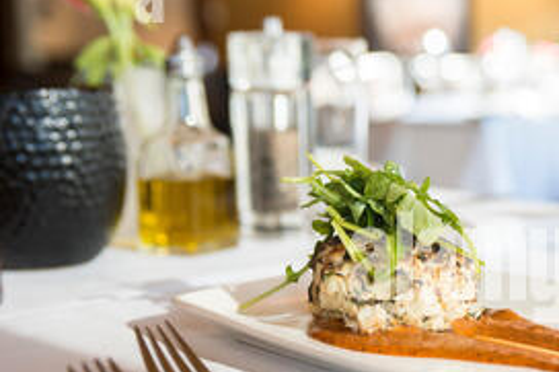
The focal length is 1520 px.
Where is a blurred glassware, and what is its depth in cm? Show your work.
Pixel: (188, 169)
Edge pixels: (185, 38), (188, 251)
Size in pixels = sqrt((188 - 185)**2 + (251 - 38)**2) = 213 px
Actual size ~ 13.9 cm
Distance from the camera = focal length * actual size / size in pixels = 1520 * 13.9 / 213 = 99.2 cm
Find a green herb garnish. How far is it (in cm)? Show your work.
Pixel: (375, 214)
Edge pixels: (313, 222), (453, 212)
Size in pixels = sqrt((453 - 313)**2 + (222 - 212)**2) = 140 px
Actual size ~ 6.6 cm
Distance from the camera = focal length * actual size / size in pixels = 1520 * 6.6 / 140 = 71.7 cm
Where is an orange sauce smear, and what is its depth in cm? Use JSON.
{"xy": [490, 344], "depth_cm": 67.9}
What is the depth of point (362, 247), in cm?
70.0
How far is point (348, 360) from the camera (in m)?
0.646
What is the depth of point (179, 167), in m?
0.983
